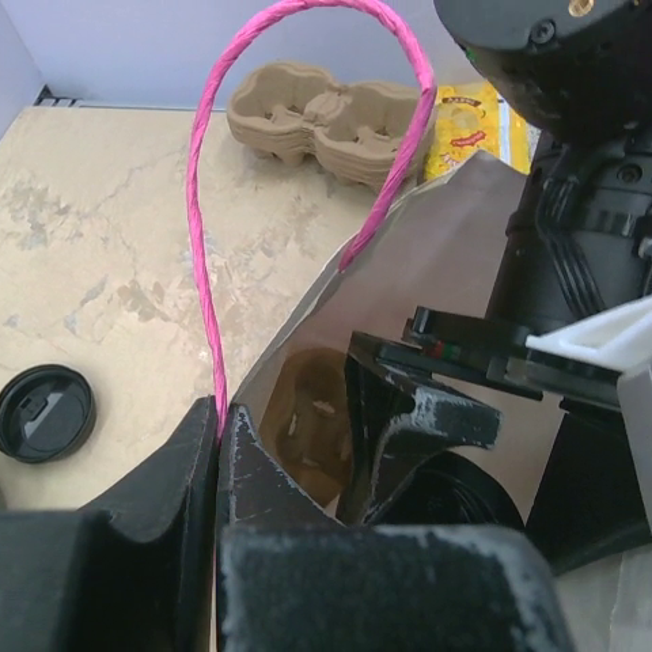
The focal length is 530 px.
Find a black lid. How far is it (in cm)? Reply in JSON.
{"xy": [42, 421], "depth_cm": 47.6}
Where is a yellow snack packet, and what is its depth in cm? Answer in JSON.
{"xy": [477, 121], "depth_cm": 54.8}
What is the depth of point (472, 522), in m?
0.24
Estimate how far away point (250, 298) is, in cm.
52.1
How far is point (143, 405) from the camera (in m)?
0.48
